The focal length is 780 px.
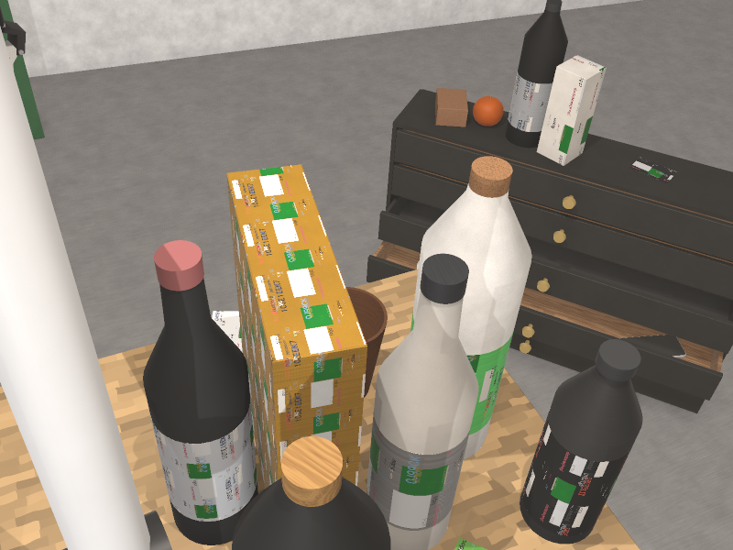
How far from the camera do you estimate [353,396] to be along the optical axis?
51.1 centimetres

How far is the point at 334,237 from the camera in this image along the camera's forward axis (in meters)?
2.20

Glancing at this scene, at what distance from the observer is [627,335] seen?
1.82m

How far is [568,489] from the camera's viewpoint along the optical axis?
0.64m

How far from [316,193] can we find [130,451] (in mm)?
1655

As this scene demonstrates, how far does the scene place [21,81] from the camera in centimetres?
234.0

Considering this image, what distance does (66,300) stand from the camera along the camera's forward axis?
0.35m

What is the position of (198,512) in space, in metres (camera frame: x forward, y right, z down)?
(0.641, -0.138, 0.195)

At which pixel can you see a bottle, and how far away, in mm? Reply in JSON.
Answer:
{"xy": [583, 446], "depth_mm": 600}

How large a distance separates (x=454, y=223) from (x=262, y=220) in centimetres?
14.5

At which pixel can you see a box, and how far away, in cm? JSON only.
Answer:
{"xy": [294, 320], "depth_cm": 49.3}

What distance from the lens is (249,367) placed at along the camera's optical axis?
0.68 metres

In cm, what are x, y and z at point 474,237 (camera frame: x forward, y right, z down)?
(58.4, 8.0, -2.8)

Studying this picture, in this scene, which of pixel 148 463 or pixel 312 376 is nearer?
pixel 312 376

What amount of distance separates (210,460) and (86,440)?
21.4 cm

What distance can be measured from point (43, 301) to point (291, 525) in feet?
0.53

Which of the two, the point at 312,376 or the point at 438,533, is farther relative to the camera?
the point at 438,533

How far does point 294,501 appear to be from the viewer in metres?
0.38

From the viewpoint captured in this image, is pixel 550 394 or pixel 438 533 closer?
pixel 438 533
